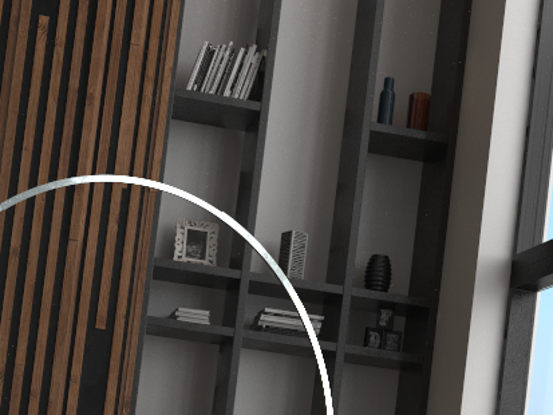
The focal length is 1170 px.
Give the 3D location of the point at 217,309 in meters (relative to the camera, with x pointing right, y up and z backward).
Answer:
(-0.29, -0.51, -5.94)

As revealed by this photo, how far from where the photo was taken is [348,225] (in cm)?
588

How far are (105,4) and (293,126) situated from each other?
1.20 m

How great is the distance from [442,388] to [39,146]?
86.0 inches

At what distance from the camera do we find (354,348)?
571 cm

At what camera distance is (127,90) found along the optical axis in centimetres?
555

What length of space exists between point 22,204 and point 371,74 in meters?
1.85

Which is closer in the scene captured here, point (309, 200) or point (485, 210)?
point (485, 210)

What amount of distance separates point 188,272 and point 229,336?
1.19 feet

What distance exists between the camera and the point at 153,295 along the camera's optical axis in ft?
19.3

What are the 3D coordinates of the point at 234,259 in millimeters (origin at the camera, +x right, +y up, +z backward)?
(-203, -252, -5874)

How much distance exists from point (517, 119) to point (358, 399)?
1537mm

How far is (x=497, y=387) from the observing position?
5390 mm

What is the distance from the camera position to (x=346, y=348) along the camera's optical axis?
5.70 metres

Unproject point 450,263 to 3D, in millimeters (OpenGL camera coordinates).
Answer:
(836, -275, -5821)

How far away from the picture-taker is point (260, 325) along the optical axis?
226 inches

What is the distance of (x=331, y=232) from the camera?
6.17 meters

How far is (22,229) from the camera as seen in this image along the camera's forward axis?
5288 mm

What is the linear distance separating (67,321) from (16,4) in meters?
1.45
